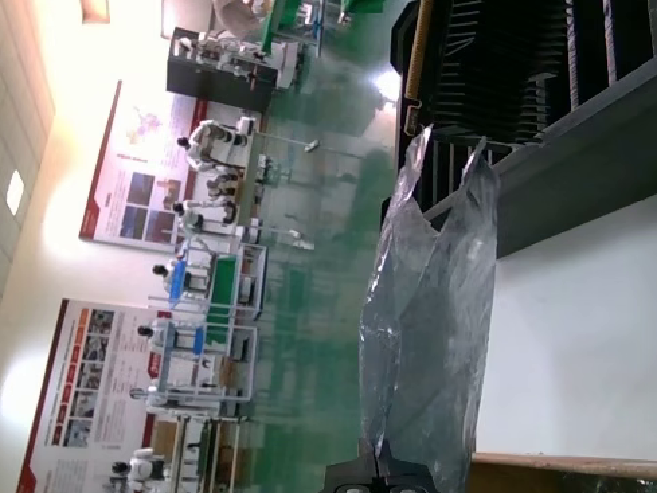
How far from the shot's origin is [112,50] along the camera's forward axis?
873.3cm

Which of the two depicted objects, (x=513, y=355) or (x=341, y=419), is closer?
(x=513, y=355)

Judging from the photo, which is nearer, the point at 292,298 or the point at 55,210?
the point at 292,298

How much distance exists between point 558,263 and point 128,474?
7.72m

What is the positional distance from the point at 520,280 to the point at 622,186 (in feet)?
0.67

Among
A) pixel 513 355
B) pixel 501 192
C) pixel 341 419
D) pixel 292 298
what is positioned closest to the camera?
pixel 501 192

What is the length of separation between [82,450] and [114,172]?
4010 millimetres

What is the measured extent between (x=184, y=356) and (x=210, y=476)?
151.7cm

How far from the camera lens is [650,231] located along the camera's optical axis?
466 millimetres

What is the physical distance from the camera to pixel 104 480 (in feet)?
22.77

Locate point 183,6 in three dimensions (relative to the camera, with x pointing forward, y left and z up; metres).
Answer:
(8.689, 2.330, 3.871)

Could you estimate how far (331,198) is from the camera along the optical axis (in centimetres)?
481.4

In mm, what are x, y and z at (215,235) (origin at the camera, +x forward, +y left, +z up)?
(7337, 1542, 143)

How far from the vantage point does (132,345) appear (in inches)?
295.30

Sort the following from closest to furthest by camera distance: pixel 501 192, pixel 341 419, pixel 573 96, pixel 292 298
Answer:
pixel 573 96, pixel 501 192, pixel 341 419, pixel 292 298

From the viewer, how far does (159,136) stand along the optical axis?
859.6 centimetres

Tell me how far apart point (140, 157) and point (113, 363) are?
3175 mm

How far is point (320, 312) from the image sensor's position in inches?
176.60

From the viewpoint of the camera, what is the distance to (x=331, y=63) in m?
5.84

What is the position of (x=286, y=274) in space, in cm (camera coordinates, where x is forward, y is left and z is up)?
(601.9, 46.7, -32.3)

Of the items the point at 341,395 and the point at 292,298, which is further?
the point at 292,298

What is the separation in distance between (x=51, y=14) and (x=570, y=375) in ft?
28.39

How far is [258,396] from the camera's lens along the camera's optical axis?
20.645 feet
